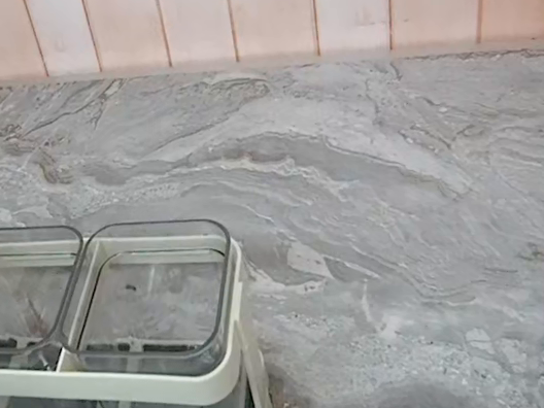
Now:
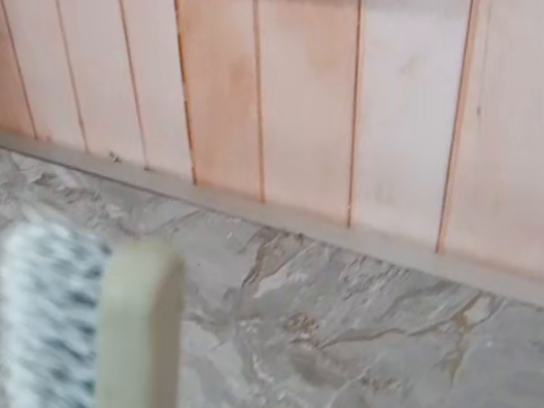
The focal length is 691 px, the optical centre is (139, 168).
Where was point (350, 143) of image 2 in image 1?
[28, 16]
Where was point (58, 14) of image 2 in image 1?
out of view
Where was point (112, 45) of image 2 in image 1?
out of view
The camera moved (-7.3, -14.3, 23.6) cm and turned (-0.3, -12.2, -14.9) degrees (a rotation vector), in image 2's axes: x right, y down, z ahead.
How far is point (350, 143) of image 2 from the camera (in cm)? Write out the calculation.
Same point in image 1: (28, 16)
Lens distortion: small, but non-square pixels can throw off triangulation
Estimated depth ≈ 49.8 cm
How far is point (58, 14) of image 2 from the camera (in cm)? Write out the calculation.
Same point in image 1: out of view, so can't triangulate
Estimated depth ≈ 61.4 cm
